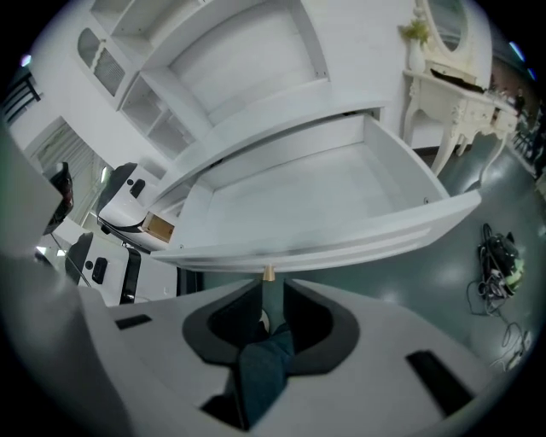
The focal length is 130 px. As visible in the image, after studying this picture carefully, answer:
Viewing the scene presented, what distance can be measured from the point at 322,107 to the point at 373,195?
0.209 meters

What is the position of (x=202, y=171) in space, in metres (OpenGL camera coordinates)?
(-0.242, 0.161, -0.403)

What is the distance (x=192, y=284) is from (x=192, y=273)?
103 mm

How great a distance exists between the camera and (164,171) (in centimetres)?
98.5

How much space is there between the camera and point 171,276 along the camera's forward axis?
0.856m

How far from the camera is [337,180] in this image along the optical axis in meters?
0.269

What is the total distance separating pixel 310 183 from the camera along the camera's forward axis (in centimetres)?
29.7

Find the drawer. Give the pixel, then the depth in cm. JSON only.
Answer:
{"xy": [324, 197], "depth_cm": 26.4}

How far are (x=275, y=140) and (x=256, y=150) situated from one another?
6.2cm

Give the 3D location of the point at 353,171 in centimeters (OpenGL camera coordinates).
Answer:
(19.0, 10.7, -26.1)

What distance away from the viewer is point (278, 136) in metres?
0.304

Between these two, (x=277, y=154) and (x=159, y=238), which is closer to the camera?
(x=277, y=154)

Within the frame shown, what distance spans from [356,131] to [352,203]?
0.215m

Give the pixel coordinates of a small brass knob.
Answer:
(268,274)

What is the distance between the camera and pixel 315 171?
311 mm

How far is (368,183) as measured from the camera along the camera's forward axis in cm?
23.4

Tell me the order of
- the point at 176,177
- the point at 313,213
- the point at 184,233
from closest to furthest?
the point at 313,213
the point at 184,233
the point at 176,177

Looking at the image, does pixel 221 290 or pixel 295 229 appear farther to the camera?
pixel 295 229

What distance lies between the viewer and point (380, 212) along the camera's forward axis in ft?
0.649
